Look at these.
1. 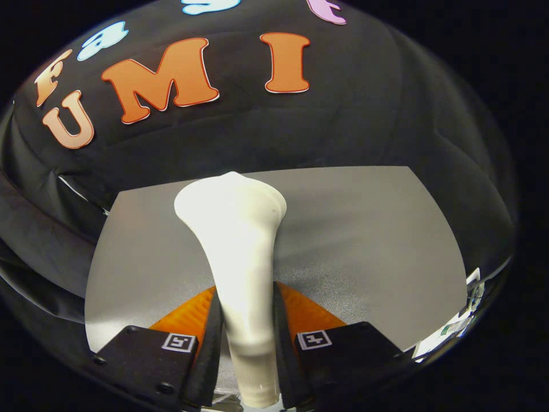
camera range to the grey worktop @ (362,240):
18.7 cm
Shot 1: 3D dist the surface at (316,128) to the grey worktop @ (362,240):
77.2 cm
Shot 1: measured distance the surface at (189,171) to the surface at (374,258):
80.4 cm
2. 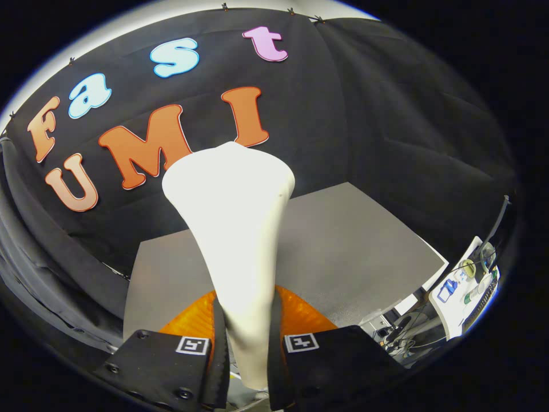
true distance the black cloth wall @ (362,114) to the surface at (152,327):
128.1 cm
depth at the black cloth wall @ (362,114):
87.5 cm
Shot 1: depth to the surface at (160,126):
55.0 cm
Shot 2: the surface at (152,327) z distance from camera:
17.6 cm
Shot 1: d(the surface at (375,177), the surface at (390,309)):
21.1 cm
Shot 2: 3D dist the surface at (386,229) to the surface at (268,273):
28.4 cm
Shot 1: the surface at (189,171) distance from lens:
76.7 cm
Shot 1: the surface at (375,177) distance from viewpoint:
25.8 cm
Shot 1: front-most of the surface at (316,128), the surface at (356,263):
the surface at (356,263)
